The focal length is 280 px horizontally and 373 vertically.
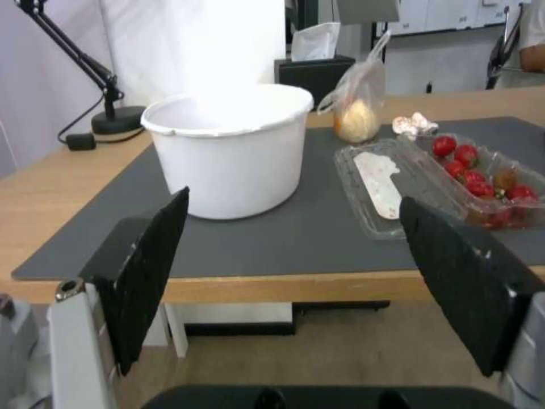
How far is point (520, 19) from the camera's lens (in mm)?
1801

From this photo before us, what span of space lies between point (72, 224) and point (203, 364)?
0.943m

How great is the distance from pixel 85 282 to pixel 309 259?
0.725 feet

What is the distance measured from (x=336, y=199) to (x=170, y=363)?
107.4 centimetres

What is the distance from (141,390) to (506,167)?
1240 millimetres

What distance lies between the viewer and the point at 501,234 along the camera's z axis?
285mm

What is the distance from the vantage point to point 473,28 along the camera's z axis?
270.4 cm

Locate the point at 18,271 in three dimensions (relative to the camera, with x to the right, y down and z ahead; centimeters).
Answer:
(-25.7, 4.9, 27.6)

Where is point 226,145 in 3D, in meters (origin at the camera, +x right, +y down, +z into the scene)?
(-0.045, -0.046, 0.278)

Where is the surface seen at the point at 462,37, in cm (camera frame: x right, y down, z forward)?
(200.4, -133.5, 286.8)

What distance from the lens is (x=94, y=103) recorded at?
872 mm

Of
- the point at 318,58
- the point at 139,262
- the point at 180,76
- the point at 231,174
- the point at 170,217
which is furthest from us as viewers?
the point at 180,76

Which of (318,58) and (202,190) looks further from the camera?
(318,58)

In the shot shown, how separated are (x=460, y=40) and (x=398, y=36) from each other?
0.712 meters

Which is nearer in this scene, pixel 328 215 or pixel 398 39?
pixel 328 215

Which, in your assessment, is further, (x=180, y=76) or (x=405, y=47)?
(x=405, y=47)

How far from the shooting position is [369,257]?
10.79 inches

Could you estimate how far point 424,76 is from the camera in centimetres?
302.0

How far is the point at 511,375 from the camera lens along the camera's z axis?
7.1 centimetres

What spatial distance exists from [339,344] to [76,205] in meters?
1.077

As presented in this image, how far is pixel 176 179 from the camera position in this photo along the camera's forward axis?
1.061 feet

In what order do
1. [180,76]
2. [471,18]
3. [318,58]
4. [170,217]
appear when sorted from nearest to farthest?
1. [170,217]
2. [318,58]
3. [180,76]
4. [471,18]

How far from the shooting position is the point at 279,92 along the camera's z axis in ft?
1.438
